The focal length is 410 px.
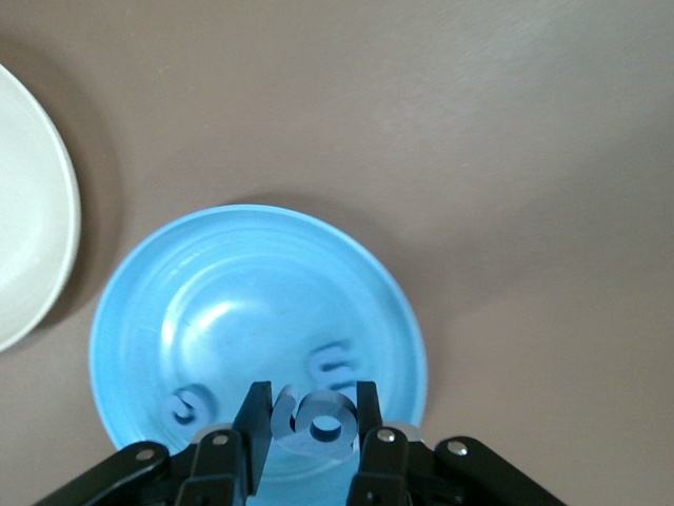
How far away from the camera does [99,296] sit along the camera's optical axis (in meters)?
0.27

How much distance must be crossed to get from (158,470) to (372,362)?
161 millimetres

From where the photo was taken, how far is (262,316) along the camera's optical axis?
0.26m

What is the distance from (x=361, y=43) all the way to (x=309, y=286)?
14.6 centimetres

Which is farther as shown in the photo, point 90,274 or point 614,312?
point 90,274

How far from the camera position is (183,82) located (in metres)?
0.25

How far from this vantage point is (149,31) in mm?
244

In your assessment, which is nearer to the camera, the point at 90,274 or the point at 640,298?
the point at 640,298

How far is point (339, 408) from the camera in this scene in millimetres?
147

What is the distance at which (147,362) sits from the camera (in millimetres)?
261

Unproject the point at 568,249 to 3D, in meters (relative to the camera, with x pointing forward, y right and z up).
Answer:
(0.241, 0.136, 0.003)

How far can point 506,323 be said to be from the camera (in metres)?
0.25

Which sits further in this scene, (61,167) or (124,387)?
(124,387)

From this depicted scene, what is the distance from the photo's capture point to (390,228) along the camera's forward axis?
0.25 meters

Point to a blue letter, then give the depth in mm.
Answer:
(313,420), 149 mm

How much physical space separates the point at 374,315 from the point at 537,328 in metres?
0.10

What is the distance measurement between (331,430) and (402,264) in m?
0.12

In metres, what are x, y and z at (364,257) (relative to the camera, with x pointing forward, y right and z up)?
(0.228, 0.014, -0.002)
